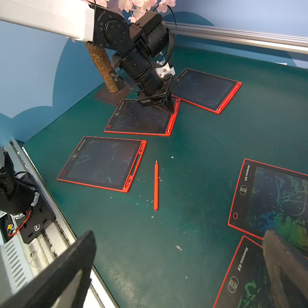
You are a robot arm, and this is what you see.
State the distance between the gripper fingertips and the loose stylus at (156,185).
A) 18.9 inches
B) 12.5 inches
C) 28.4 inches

B) 12.5 inches

